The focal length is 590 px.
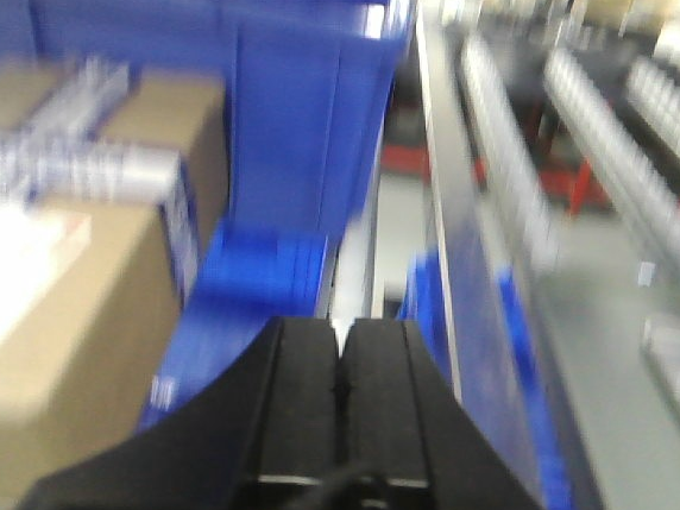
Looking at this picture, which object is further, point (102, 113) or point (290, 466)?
point (102, 113)

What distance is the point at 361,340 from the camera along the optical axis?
10.6cm

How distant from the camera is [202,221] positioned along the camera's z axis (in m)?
0.34

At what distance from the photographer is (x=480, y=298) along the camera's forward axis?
1.273 feet

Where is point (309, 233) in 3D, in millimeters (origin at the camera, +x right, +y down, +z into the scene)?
(-22, -16, 427)

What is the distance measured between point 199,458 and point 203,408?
1.4 cm

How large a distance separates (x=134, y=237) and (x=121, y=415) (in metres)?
0.08

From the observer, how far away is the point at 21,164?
26.0cm

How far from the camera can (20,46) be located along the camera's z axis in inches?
13.60

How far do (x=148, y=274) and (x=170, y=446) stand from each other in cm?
18.7

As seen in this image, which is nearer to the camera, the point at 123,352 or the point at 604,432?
the point at 123,352

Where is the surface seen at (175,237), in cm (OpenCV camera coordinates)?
(-7.8, -0.8, 27.7)

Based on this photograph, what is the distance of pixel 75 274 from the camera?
0.22m

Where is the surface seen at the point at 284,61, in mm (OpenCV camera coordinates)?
(-32, -112, 336)

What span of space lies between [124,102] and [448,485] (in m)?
0.29

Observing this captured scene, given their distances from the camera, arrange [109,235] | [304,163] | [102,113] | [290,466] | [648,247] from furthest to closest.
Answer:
[648,247]
[304,163]
[102,113]
[109,235]
[290,466]

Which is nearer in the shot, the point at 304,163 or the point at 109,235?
the point at 109,235

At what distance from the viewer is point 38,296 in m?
0.21

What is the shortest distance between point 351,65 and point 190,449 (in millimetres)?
298

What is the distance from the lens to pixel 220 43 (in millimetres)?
330

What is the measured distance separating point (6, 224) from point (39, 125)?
0.254ft

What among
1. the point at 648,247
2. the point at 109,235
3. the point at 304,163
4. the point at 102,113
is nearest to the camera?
the point at 109,235

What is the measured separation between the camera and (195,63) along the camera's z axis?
0.33m
